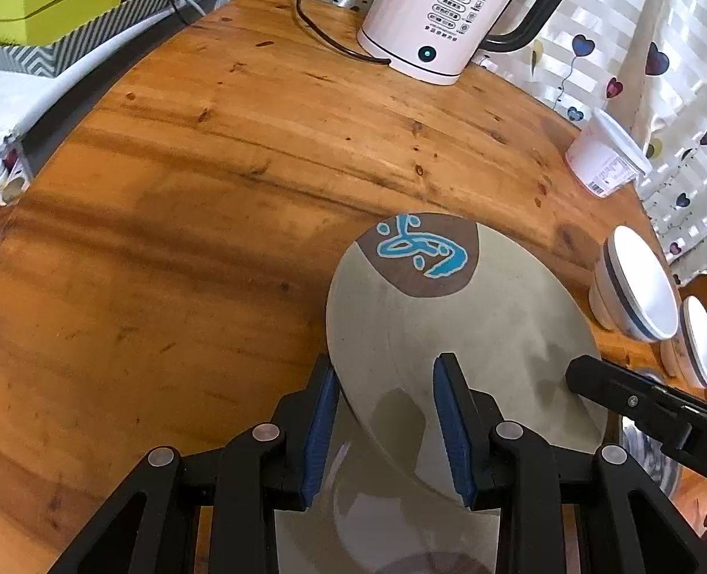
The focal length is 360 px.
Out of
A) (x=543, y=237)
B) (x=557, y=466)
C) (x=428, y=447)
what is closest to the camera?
(x=557, y=466)

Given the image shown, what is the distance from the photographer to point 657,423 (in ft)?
0.31

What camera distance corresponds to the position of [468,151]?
316 millimetres

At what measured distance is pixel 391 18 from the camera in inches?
12.20

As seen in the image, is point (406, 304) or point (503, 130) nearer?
point (406, 304)

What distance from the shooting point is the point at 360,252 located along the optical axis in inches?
5.77

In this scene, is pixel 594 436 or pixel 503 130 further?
pixel 503 130

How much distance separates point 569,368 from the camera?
0.14 metres

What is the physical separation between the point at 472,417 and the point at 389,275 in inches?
3.02

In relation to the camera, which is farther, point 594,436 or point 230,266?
point 230,266

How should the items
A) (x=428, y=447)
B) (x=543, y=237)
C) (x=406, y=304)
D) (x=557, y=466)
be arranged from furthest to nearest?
(x=543, y=237) → (x=406, y=304) → (x=428, y=447) → (x=557, y=466)

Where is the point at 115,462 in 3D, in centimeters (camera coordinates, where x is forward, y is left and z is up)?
(12.0, 11.0, -8.0)

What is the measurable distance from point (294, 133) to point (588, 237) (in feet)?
1.06

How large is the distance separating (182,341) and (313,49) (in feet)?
1.07

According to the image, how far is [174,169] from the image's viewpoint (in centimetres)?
19.8

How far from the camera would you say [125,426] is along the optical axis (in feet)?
0.43

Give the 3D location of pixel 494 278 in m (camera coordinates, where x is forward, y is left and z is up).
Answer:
(0.172, -0.072, 0.004)

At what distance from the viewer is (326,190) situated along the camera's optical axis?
230 mm

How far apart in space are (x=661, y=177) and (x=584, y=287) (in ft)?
1.93

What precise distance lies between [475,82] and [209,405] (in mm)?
504

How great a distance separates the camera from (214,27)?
291 mm

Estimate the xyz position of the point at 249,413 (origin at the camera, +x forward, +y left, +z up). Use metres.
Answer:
(0.154, 0.049, -0.059)

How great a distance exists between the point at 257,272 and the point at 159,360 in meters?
0.07
